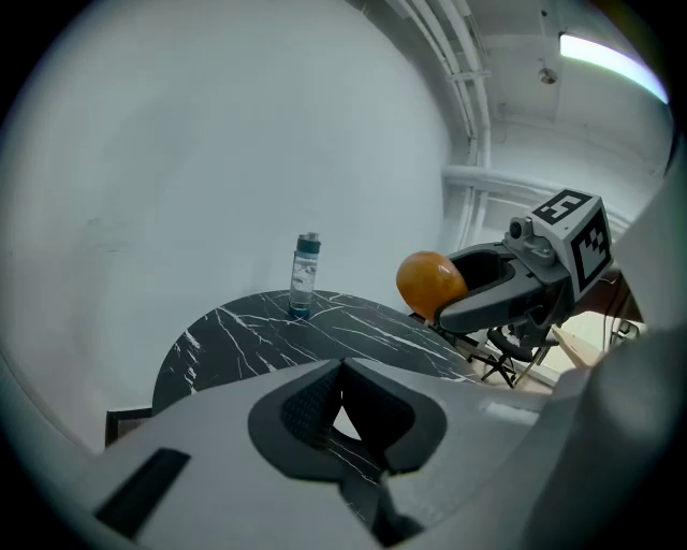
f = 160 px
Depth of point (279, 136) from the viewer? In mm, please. That's 496 mm.
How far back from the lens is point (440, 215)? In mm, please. Maybe 1913 mm.
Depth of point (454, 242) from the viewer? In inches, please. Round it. About 76 in.
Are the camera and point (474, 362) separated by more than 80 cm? Yes.
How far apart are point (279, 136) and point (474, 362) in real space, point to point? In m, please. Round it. Roughly 2.65 m in a straight line.
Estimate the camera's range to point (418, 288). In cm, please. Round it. I'd estimate 14 cm.
